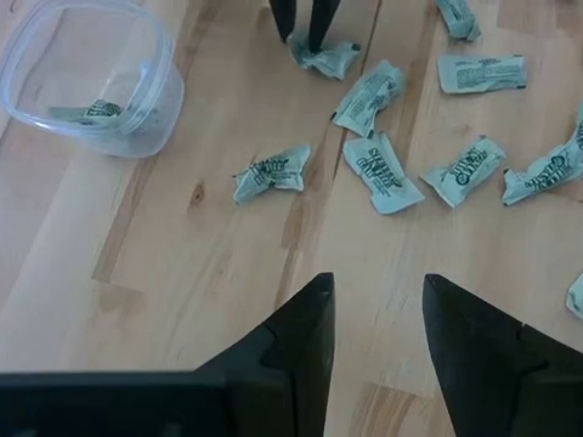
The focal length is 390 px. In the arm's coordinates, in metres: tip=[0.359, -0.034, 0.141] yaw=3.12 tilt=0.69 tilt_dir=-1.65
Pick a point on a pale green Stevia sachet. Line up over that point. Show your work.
Pale green Stevia sachet: at (453, 180)
Going straight down, the gripper lands at: (352, 328)
Offset right in the image ≈ 0.063 m
Offset up in the image ≈ 0.088 m
Image right, in the arm's axes = (cos(yaw), sin(yaw)) = (cos(3.12), sin(3.12)) = (-1.000, 0.022)
Image up, in the arm's axes = (-sin(yaw), cos(yaw)) = (-0.022, -1.000)
Move = offset right × image right + offset up × image up = 0.063 × (-1.000, 0.022) + 0.088 × (-0.022, -1.000) = (-0.065, -0.087) m
New position = tip + move = (0.359, -0.034) + (-0.065, -0.087) = (0.294, -0.121) m
Distance to move = √((-0.065)² + (-0.087)²) = 0.109 m
Lined up already (within 0.02 m)? 0.109 ≥ 0.02, so no
